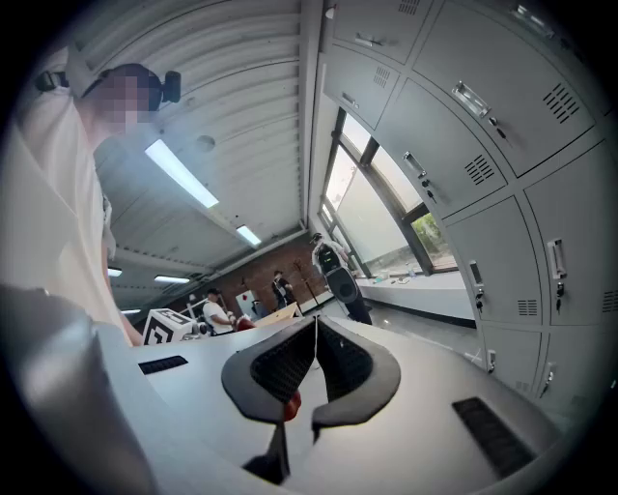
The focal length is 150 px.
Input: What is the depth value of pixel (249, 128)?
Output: 142.3 cm, roughly.
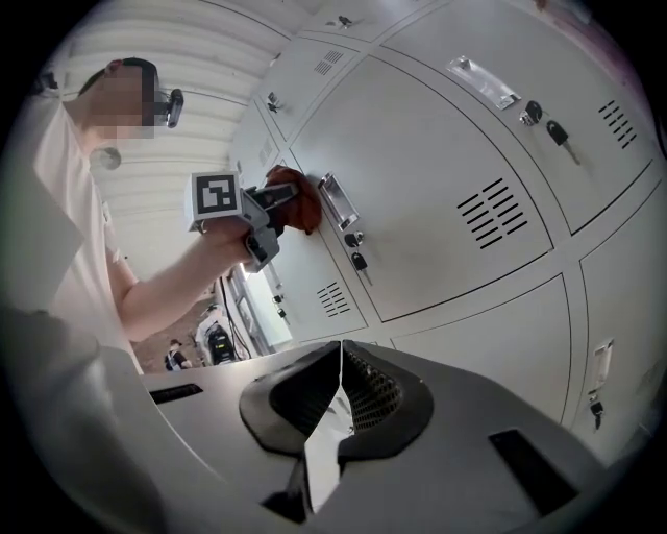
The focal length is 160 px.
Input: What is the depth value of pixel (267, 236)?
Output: 23.8 cm, roughly.
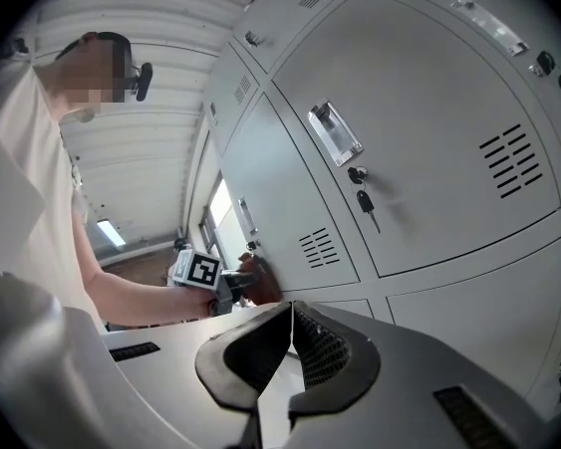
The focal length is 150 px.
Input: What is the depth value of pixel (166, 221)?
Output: 310.9 cm, roughly.
